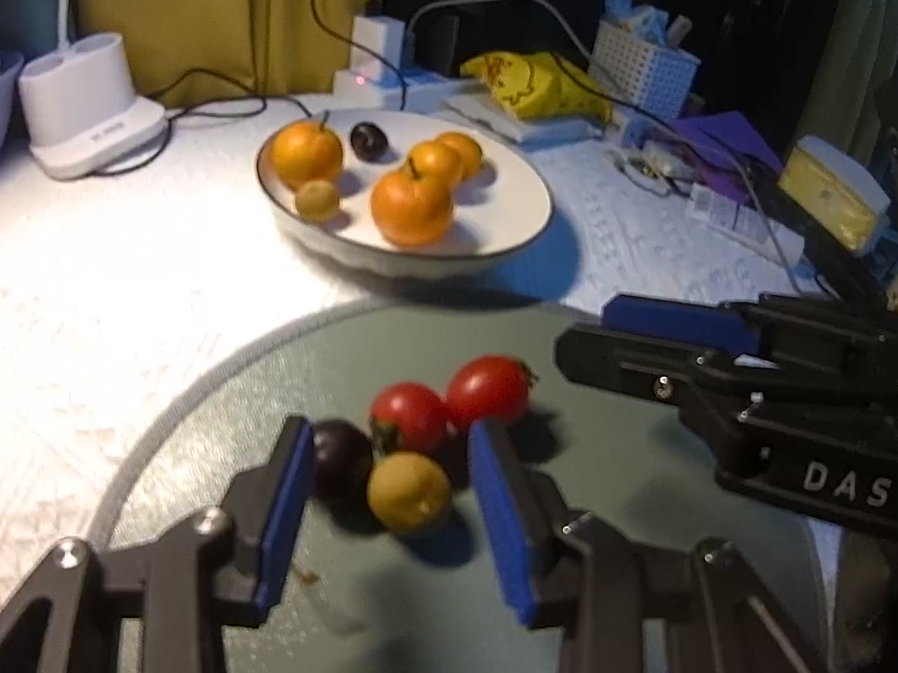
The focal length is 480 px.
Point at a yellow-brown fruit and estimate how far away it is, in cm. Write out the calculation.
Location: (409, 491)
Edges: (369, 510), (445, 472)
Size in pixels = √((445 − 369)² + (510 − 472)²) = 85 px
Physical size ≈ 2.6 cm
Distance = focal length × physical size / size in pixels = 480 × 2.6 / 85 = 14.7 cm
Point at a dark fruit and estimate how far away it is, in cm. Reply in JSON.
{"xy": [341, 448], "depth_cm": 14.6}
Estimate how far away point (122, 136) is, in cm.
29.0
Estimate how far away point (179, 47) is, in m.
0.339
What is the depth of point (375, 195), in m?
0.245
